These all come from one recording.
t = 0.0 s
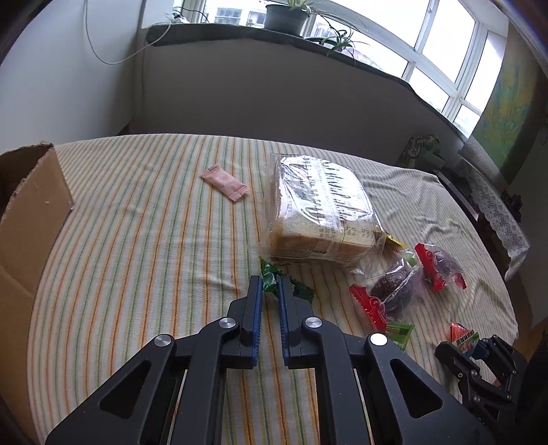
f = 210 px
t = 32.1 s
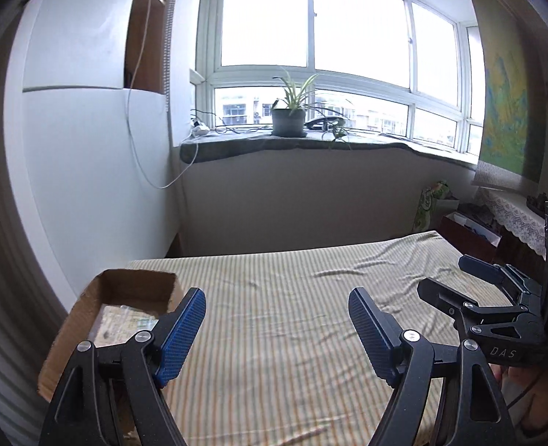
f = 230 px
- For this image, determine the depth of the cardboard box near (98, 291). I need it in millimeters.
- about 290 mm
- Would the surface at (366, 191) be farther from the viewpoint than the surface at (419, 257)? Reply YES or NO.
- YES
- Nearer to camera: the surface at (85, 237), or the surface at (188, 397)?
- the surface at (188, 397)
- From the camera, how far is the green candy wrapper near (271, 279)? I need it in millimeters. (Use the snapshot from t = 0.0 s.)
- about 131 mm
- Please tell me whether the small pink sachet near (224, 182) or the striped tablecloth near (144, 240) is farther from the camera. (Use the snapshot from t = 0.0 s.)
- the small pink sachet
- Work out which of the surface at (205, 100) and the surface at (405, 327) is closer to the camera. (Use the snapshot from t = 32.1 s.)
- the surface at (405, 327)
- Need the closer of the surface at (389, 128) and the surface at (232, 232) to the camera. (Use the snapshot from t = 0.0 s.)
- the surface at (232, 232)
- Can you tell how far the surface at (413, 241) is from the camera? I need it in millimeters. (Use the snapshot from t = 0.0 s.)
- about 209 mm
